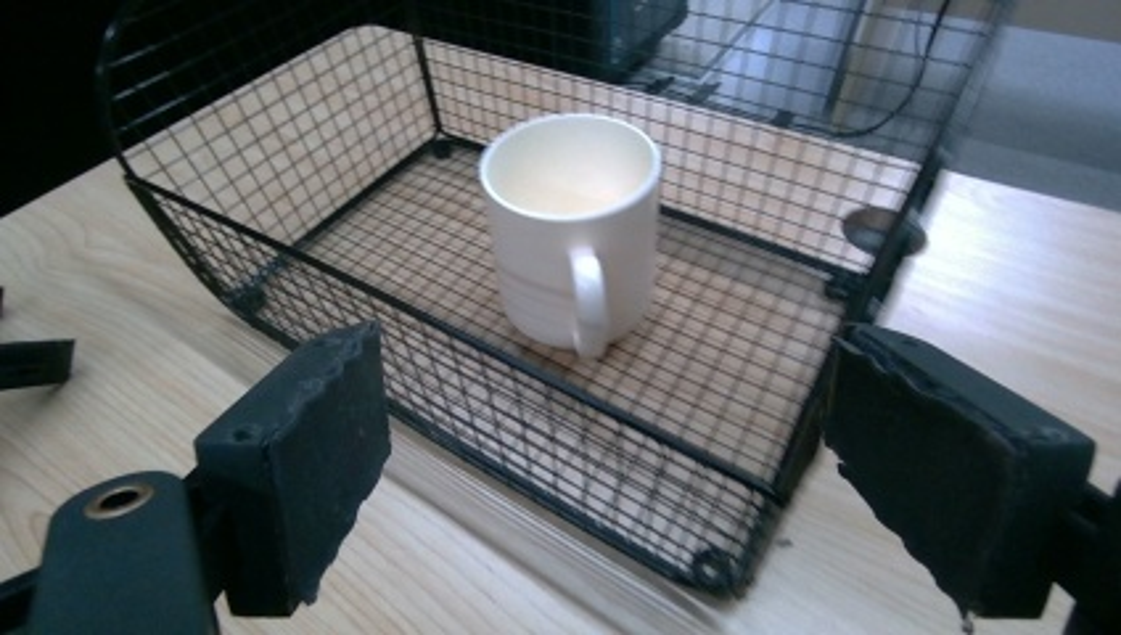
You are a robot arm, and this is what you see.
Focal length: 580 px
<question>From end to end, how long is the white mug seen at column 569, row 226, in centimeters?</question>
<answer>11.6 cm</answer>
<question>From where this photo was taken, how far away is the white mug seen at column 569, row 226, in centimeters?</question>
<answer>23.3 cm</answer>
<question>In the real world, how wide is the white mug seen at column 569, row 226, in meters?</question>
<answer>0.073 m</answer>
